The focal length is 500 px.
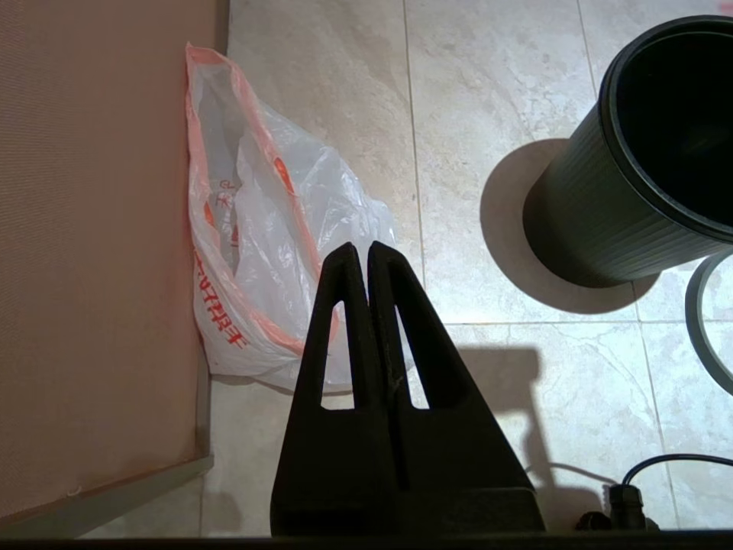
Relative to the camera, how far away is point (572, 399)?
0.714 meters

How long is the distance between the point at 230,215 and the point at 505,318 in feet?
1.356

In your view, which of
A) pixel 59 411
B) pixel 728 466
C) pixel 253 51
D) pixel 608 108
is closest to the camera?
pixel 59 411

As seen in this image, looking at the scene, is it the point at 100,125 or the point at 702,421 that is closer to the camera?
the point at 100,125

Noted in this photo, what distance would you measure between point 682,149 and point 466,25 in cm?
43.1

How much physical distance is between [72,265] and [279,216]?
0.312m

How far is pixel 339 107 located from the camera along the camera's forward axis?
83.2cm

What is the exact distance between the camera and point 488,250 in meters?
0.770

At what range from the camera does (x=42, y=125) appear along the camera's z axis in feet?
0.808

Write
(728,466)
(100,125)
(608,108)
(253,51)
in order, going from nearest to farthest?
(100,125) → (608,108) → (728,466) → (253,51)

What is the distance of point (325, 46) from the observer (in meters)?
0.872

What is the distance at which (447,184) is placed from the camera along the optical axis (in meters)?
0.807

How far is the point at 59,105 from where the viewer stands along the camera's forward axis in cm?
26.4

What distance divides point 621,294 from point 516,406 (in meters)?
0.234

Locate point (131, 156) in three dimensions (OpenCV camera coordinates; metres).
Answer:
(-0.181, -0.091, 0.367)

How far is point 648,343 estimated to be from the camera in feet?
2.451

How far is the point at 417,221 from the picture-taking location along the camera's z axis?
0.776 metres

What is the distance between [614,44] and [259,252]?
31.12 inches

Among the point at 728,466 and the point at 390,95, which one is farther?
the point at 390,95

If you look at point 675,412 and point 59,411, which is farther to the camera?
point 675,412

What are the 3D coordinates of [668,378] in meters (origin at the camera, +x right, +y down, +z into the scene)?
(0.418, 0.145, 0.735)

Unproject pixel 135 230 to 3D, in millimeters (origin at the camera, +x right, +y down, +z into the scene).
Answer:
(-180, -35, 373)

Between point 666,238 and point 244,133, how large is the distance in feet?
1.520
